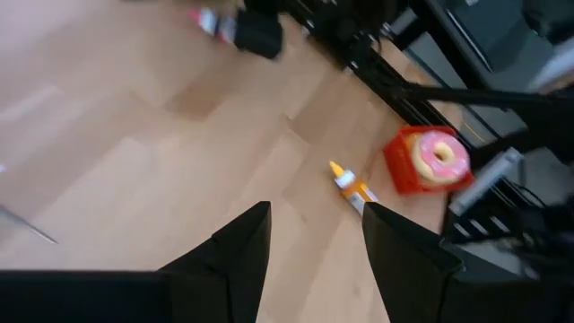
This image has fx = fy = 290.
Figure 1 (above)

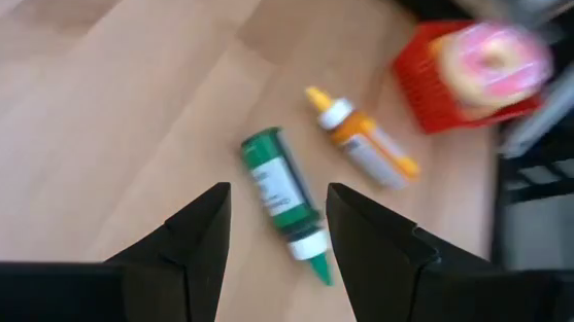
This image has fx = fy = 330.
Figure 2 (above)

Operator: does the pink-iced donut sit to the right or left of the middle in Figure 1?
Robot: right
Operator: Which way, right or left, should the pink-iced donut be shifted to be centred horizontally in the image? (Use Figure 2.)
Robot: left
